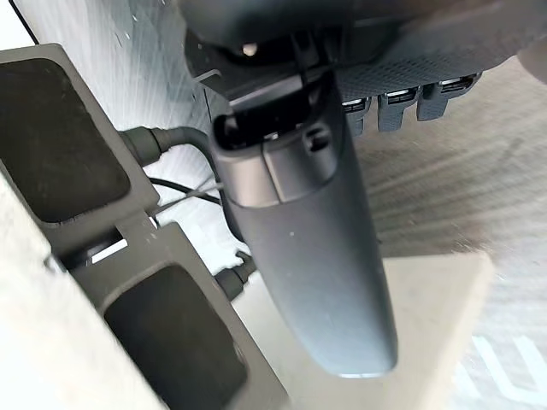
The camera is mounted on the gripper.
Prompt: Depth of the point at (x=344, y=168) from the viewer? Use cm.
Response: 4.5 cm.

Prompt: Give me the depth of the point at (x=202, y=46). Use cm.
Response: 4.7 cm.

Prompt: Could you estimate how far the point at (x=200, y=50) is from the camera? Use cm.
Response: 4.8 cm.

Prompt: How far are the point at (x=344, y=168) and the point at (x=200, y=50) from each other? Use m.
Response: 0.035 m.

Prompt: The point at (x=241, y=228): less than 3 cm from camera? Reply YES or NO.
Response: NO.

